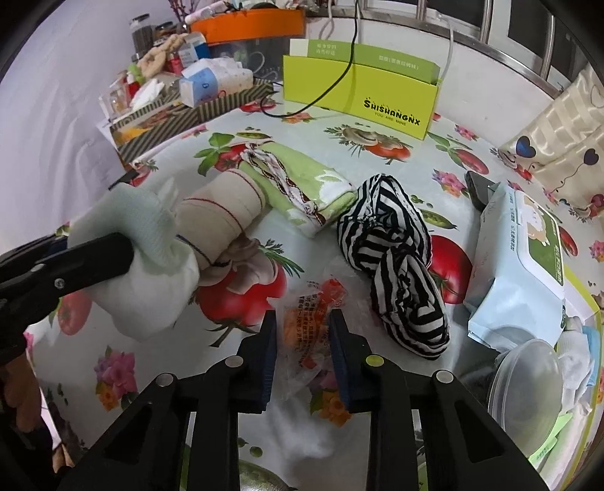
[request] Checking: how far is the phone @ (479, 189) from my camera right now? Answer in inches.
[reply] 8.4 in
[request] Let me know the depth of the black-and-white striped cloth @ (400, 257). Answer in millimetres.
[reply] 136 mm
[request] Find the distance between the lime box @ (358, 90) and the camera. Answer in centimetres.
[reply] 29.0 cm
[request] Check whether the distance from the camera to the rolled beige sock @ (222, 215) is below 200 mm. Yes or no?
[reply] Yes
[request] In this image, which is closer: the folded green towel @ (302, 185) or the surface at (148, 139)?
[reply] The folded green towel @ (302, 185)
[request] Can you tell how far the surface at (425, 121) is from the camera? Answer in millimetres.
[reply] 268 mm
